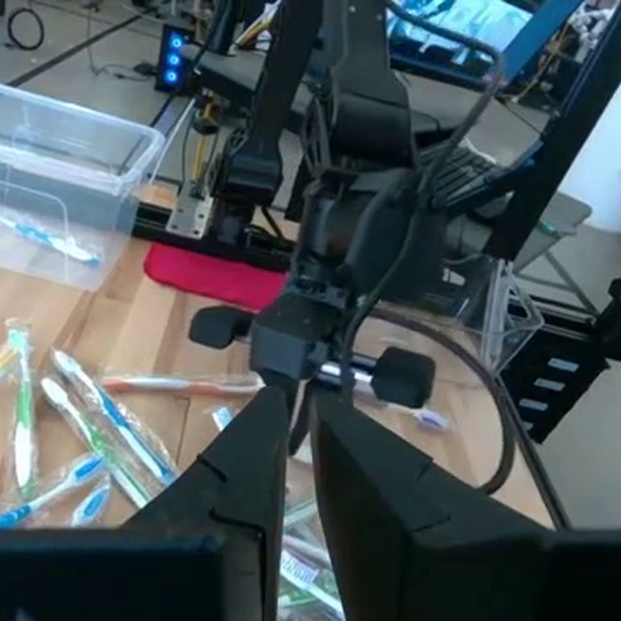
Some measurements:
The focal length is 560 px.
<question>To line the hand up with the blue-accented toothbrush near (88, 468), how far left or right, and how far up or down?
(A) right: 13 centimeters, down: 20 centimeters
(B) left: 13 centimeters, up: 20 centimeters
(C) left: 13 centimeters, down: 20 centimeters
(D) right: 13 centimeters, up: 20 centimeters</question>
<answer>(C)</answer>
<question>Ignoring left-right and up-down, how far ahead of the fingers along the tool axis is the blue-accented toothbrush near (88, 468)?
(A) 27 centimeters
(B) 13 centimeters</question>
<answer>(A)</answer>
